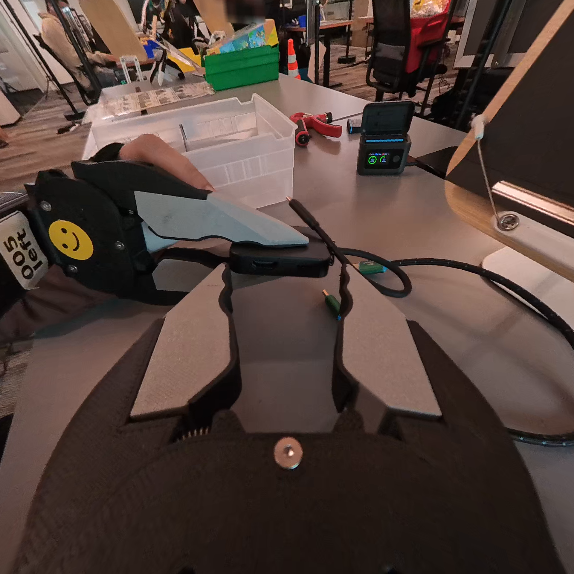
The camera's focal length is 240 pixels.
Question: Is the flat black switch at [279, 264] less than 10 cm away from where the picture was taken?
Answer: No.

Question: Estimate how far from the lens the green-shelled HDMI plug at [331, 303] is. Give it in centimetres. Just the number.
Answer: 23.3

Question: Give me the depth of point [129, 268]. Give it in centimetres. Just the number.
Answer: 15.6

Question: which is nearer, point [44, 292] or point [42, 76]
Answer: point [44, 292]

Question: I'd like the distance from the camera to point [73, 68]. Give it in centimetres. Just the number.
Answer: 281.8

